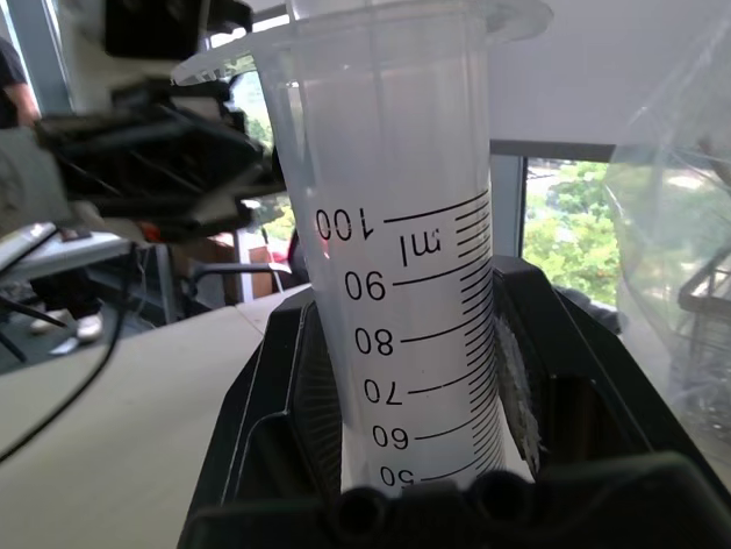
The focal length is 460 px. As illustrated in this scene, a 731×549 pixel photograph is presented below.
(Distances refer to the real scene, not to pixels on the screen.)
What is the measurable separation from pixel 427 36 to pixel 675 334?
0.300 meters

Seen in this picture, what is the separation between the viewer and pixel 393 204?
0.069 metres

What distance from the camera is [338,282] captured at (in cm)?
7.5

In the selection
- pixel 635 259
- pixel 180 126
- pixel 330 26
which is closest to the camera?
pixel 330 26

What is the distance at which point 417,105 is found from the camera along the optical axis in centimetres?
6.6

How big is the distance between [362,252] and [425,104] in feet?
0.078

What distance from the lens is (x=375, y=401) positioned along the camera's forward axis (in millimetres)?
82

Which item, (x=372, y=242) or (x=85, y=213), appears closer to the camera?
(x=372, y=242)

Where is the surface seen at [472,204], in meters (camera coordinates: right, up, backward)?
(0.017, 0.011, -0.074)

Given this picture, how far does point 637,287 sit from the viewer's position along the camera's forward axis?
302 millimetres

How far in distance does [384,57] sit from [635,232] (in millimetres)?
302

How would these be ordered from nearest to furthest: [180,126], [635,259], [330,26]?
[330,26]
[180,126]
[635,259]

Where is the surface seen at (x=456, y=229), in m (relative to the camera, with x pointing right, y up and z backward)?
(0.014, 0.007, -0.073)

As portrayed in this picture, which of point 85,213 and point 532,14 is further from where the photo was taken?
point 85,213

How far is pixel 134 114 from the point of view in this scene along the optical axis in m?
0.154

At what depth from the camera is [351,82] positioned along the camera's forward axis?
2.56 inches

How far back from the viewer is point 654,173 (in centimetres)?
31.1

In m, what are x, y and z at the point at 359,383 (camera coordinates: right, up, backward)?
(-0.001, -0.019, -0.082)

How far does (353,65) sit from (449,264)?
33mm

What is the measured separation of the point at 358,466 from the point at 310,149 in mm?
61

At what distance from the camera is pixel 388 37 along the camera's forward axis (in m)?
0.063

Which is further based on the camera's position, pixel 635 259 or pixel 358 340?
pixel 635 259
